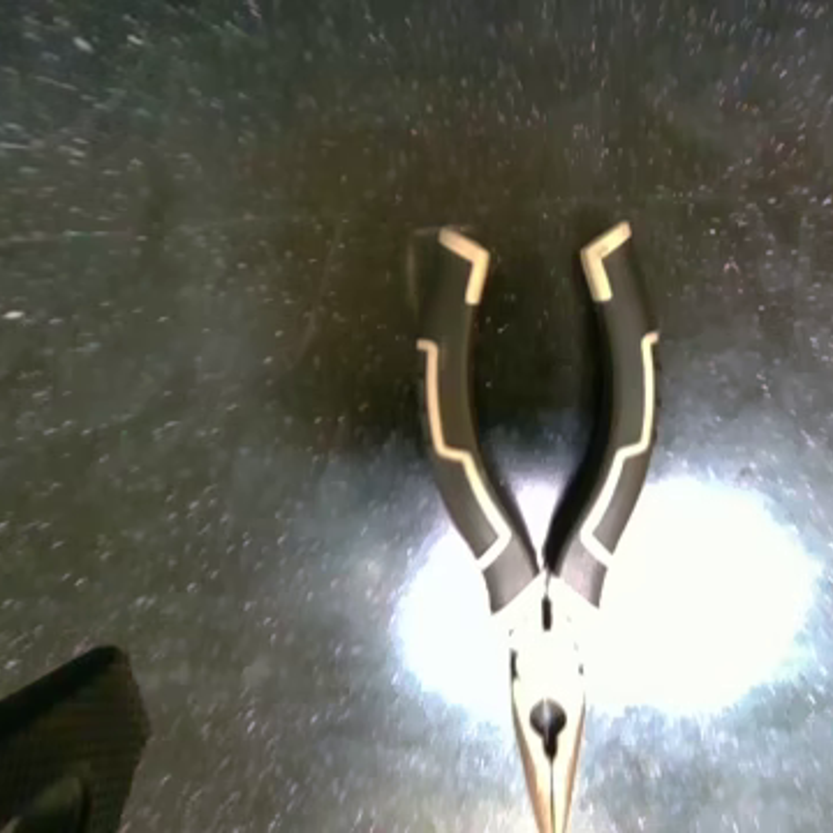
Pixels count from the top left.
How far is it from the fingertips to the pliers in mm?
Around 101 millimeters to the pliers.
